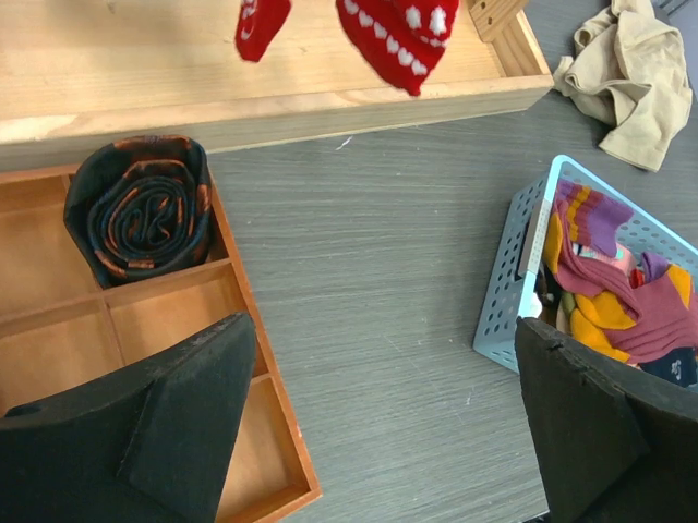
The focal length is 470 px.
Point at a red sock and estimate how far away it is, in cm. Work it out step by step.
Location: (251, 32)
Edges: (238, 24), (277, 32)
Span in pixels = sqrt((277 - 238)**2 + (32 - 24)**2) = 40 px
True span ~ 2.4 cm
Distance from the camera = focal length * true span / span in pixels = 470 * 2.4 / 40 = 28.2 cm
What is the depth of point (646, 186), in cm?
66.2
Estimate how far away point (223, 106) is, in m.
0.354
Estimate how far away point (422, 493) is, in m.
0.395
